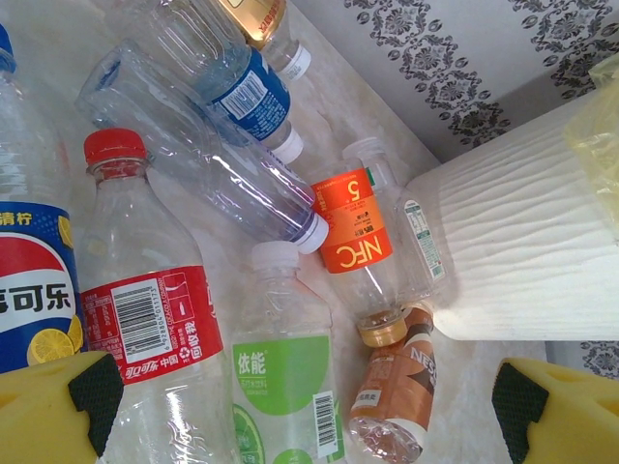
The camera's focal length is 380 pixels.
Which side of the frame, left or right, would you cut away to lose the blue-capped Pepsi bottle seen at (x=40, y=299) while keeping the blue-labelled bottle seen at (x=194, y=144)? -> Left
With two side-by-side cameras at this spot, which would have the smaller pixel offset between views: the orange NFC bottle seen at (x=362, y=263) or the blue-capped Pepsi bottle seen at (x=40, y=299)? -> The orange NFC bottle
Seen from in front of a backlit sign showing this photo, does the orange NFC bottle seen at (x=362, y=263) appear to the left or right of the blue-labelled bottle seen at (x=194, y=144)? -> Right
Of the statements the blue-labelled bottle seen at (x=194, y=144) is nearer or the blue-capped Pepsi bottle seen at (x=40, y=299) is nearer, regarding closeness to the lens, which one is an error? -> The blue-labelled bottle is nearer
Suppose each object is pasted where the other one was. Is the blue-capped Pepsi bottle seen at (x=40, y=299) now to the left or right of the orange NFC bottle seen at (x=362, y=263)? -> Right
